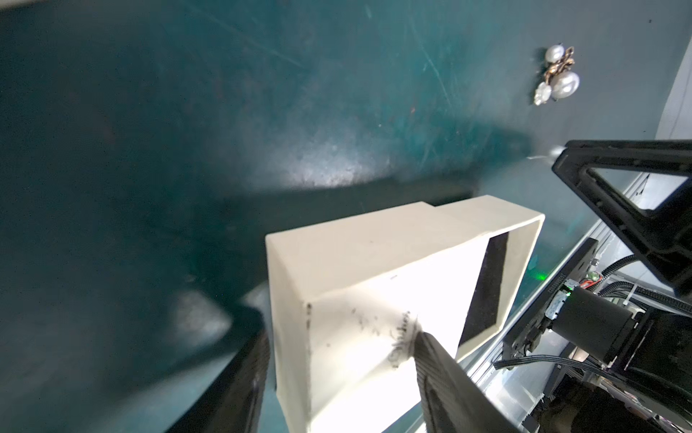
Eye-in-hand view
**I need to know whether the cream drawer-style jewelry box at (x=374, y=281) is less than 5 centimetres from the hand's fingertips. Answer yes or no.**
yes

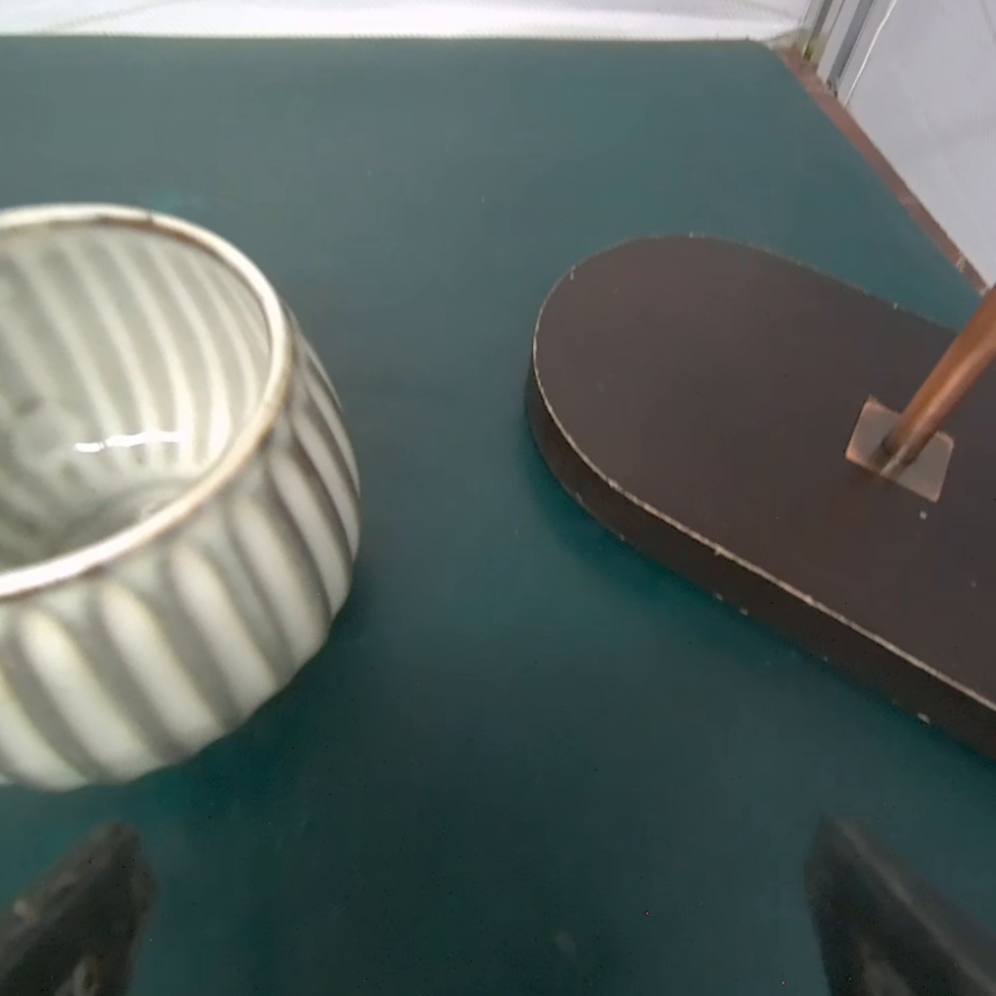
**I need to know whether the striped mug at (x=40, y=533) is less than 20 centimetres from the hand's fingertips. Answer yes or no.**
yes

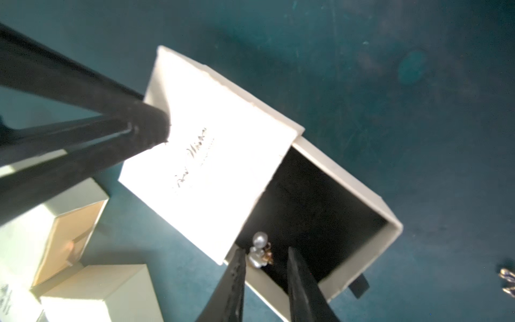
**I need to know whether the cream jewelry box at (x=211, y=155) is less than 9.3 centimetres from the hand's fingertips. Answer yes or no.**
yes

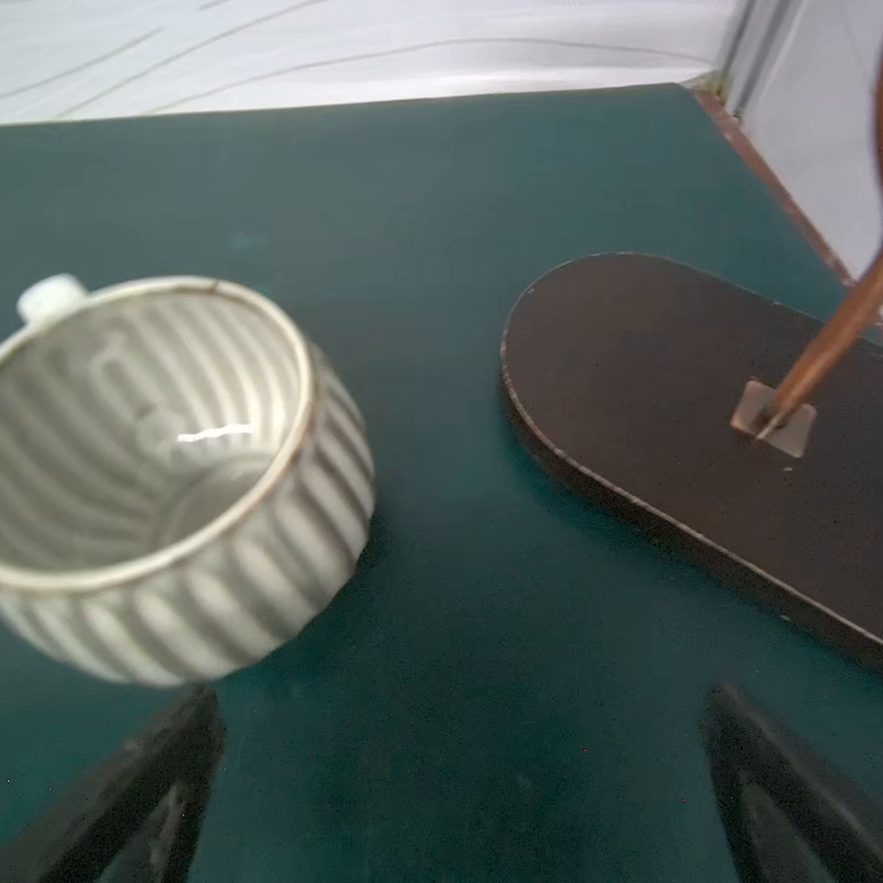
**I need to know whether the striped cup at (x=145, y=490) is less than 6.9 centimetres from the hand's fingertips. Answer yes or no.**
no

